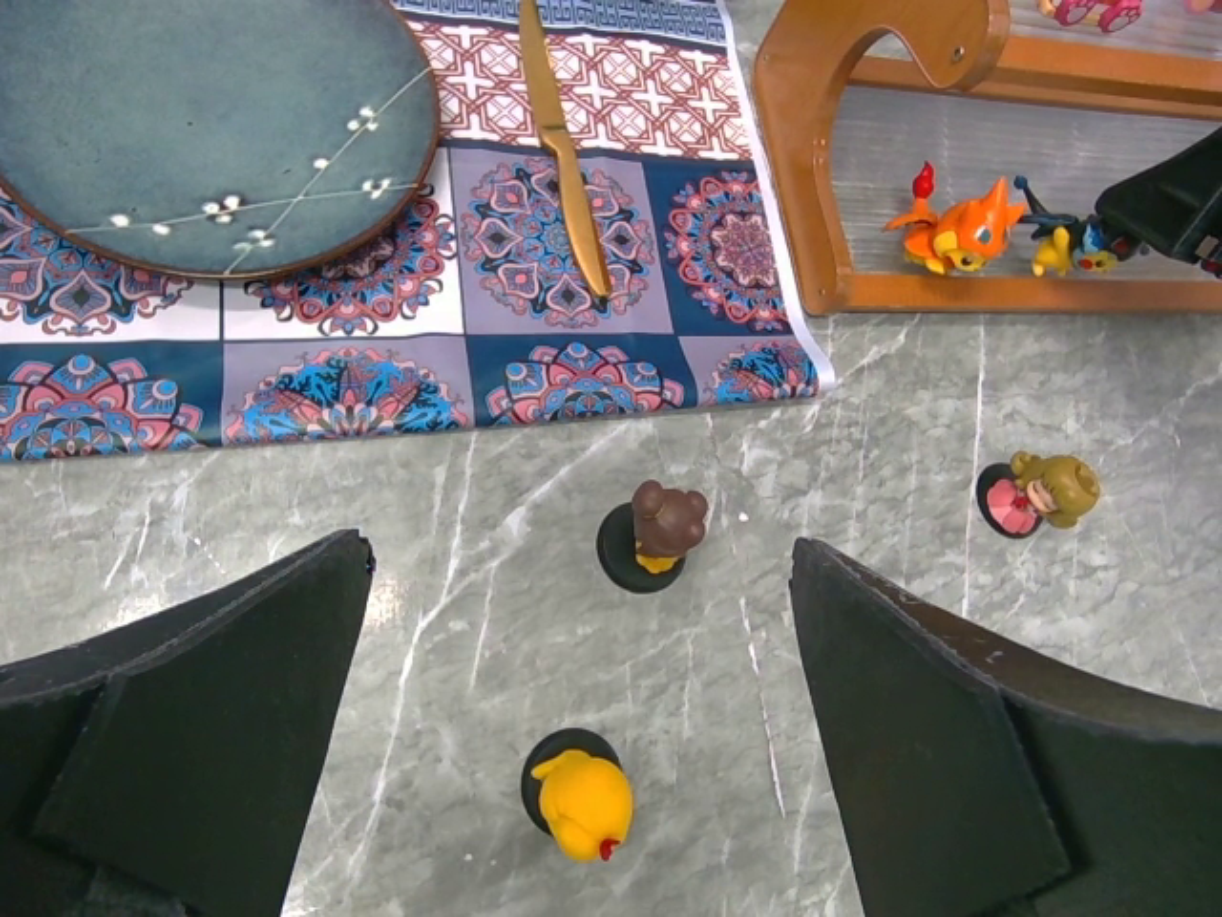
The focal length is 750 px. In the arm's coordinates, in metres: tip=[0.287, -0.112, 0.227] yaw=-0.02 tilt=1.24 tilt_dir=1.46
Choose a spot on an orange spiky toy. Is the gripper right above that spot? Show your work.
Orange spiky toy: at (961, 239)
Where the gripper would land: (472, 653)
Error right in the picture ≈ 0.240 m
Error up in the picture ≈ 0.223 m
Picture right, in the arm's axes = (cos(yaw), sin(yaw)) = (cos(-0.02), sin(-0.02)) = (1.000, -0.020)
Picture up, in the arm's axes = (-sin(yaw), cos(yaw)) = (0.020, 1.000)
Move = error right · picture right + error up · picture up = 0.240 · (1.000, -0.020) + 0.223 · (0.020, 1.000) = (0.244, 0.218) m
Goal = tip + move = (0.287, -0.112) + (0.244, 0.218) = (0.531, 0.106) m
Length of the move = √(0.244² + 0.218²) = 0.327 m
Lined up (within 0.02 m)? 0.327 ≥ 0.02, so no
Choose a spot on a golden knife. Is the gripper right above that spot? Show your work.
Golden knife: at (541, 81)
Where the gripper would land: (472, 653)
Error right in the picture ≈ 0.012 m
Error up in the picture ≈ 0.332 m
Picture right, in the arm's axes = (cos(yaw), sin(yaw)) = (cos(-0.02), sin(-0.02)) = (1.000, -0.020)
Picture up, in the arm's axes = (-sin(yaw), cos(yaw)) = (0.020, 1.000)
Move = error right · picture right + error up · picture up = 0.012 · (1.000, -0.020) + 0.332 · (0.020, 1.000) = (0.019, 0.332) m
Goal = tip + move = (0.287, -0.112) + (0.019, 0.332) = (0.306, 0.220) m
Length of the move = √(0.019² + 0.332²) = 0.333 m
Lined up (within 0.02 m)? 0.333 ≥ 0.02, so no
